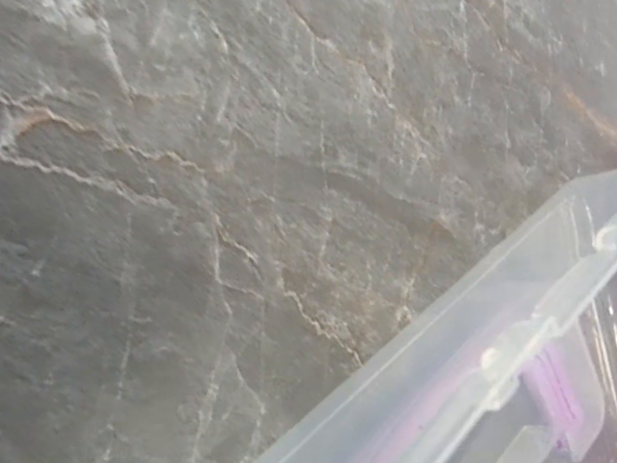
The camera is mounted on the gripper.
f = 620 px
(1) How do the point at (88, 256) and the point at (463, 145) compare, which is closer to the camera?
Solution: the point at (88, 256)
(2) How far back is the point at (285, 85) relative to the point at (117, 4), as seen by the camera?
Solution: 0.035 meters
(3) Which is at less depth: the point at (33, 314) or the point at (306, 403)?
Solution: the point at (33, 314)
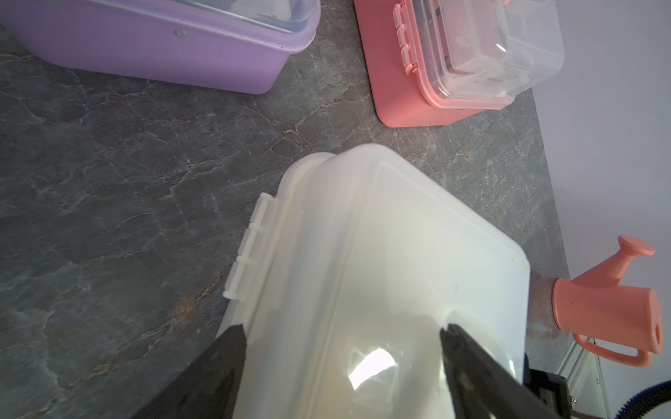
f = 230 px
(4) How do the white lid located at (399, 246) and the point at (71, 374) compare, which is closer to the camera?
Solution: the white lid located at (399, 246)
(5) Which is at less depth: the point at (217, 317) or the point at (134, 312)?
Solution: the point at (134, 312)
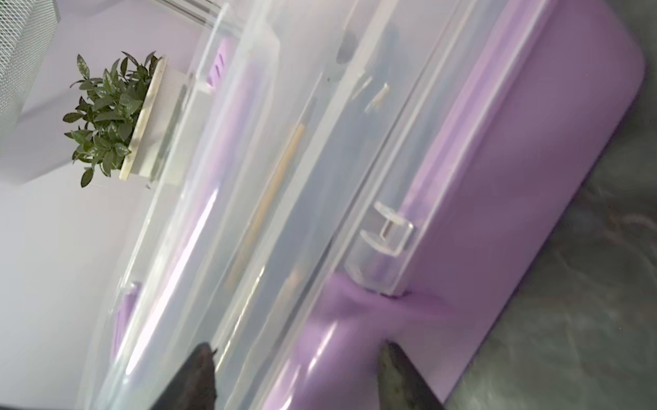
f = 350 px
(6) How do the point at (527, 54) and the point at (632, 406) compare, which is closer to the camera?
Solution: the point at (527, 54)
(7) Which is at less depth: the point at (479, 80) or the point at (60, 101)?
Solution: the point at (479, 80)
